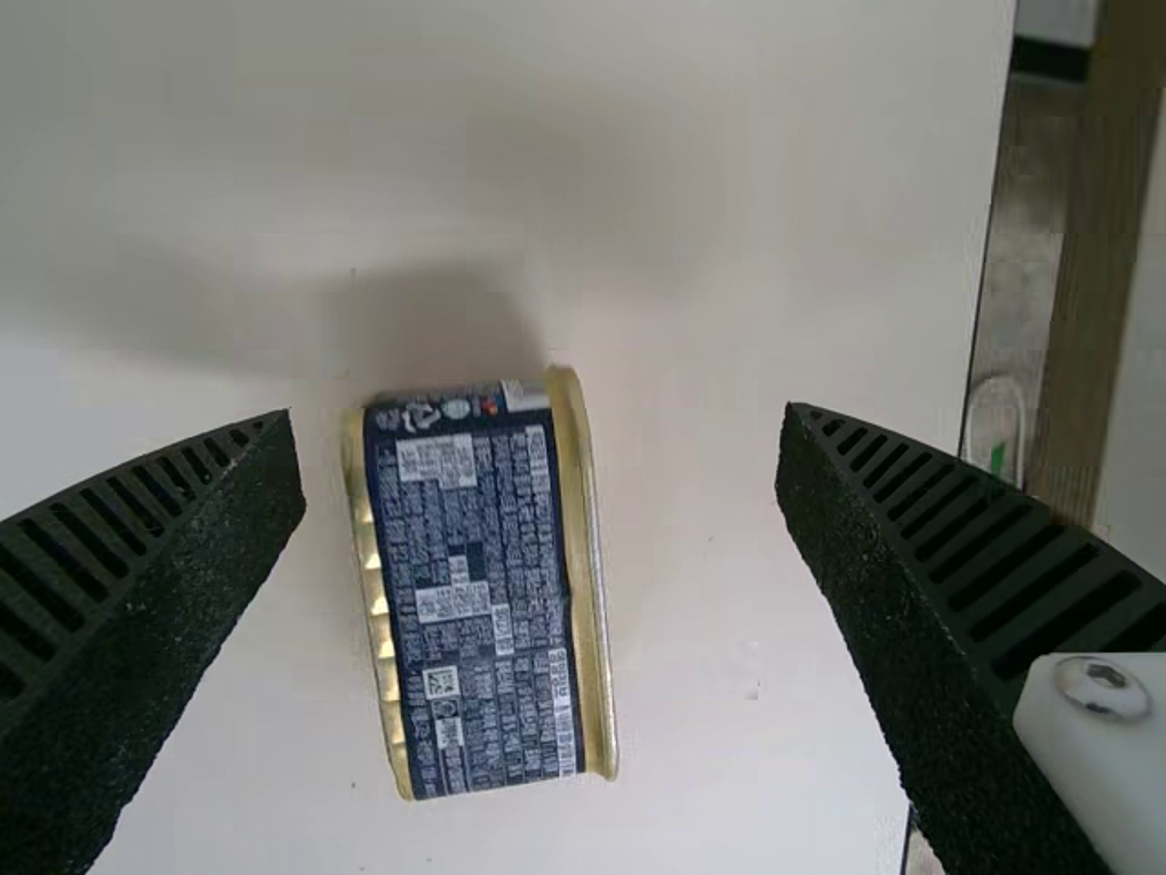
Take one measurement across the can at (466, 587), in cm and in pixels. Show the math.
Real size: about 4.8 cm
Edges: (365, 600), (600, 570)
Apparent size = sqrt((600 - 365)^2 + (600 - 570)^2) = 237 px
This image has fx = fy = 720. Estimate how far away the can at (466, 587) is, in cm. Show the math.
Depth = focal length * real size / apparent size = 720 * 4.8 / 237 = 14.6 cm
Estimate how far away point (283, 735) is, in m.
0.201
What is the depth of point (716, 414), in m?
0.212
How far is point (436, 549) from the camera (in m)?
0.143
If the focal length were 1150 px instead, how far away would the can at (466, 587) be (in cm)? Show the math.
Depth = focal length * real size / apparent size = 1150 * 4.8 / 237 = 23.3 cm
